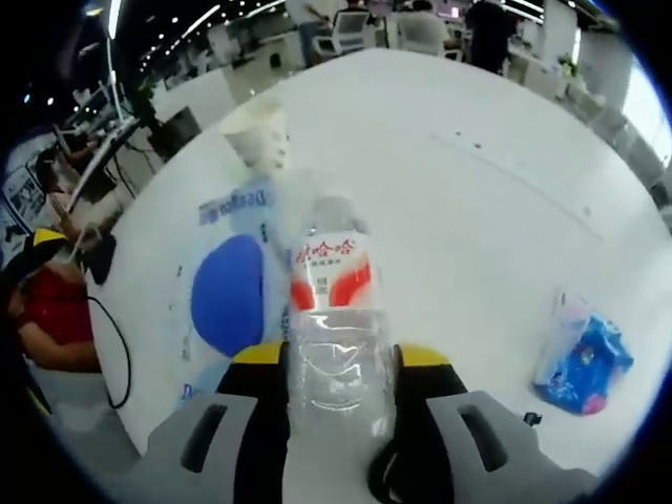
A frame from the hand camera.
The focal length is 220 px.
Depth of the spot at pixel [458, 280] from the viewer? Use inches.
6.2 inches
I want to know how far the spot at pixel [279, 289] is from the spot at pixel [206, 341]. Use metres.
0.081 metres
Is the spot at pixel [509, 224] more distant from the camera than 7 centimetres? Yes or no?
yes
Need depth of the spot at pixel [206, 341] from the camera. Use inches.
5.8 inches
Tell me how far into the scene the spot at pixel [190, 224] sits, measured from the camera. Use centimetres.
23.2 centimetres
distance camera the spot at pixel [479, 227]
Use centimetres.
17.7 centimetres
